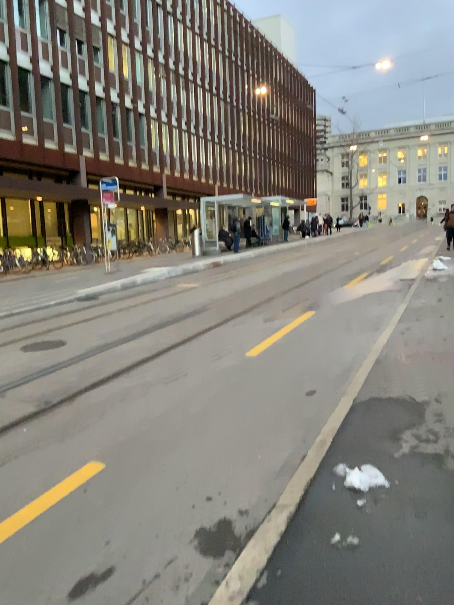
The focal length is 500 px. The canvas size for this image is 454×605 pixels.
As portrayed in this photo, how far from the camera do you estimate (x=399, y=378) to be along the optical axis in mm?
4758

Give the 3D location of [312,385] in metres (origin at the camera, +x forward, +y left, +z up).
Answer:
(4.82, -0.82, -0.86)

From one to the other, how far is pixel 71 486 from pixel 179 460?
0.75 metres

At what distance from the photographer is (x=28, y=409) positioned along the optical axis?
183 inches

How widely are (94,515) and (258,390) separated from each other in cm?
220

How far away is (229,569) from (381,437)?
160 centimetres

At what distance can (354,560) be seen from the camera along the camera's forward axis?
223 centimetres

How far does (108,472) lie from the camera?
349 cm

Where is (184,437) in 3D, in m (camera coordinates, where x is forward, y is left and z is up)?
(3.98, 0.33, -1.12)

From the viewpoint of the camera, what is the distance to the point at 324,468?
3176 mm

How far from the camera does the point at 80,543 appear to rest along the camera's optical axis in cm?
269

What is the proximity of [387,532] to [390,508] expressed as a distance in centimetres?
22

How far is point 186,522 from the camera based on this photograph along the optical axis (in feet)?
9.20

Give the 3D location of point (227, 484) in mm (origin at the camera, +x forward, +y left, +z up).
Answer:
(3205, -6, -1200)

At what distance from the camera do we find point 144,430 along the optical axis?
418 cm

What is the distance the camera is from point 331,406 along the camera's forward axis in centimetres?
429
